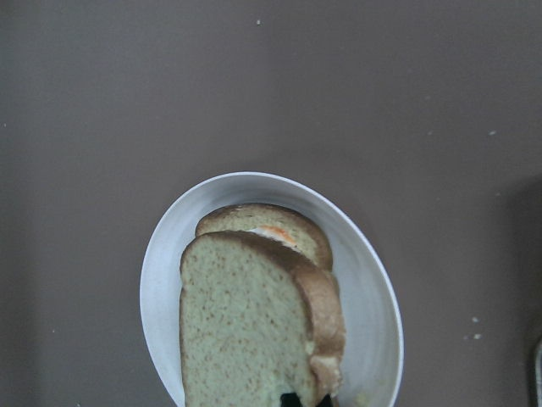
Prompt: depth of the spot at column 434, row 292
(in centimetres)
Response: about 23.4 cm

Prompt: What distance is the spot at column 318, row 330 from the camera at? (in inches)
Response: about 6.0 in

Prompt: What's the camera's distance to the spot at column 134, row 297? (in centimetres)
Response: about 35.6 cm

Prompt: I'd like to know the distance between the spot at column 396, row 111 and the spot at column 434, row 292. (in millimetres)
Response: about 111 mm

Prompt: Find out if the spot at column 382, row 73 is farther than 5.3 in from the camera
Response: yes

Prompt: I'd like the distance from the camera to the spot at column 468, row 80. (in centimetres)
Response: about 21.9 cm

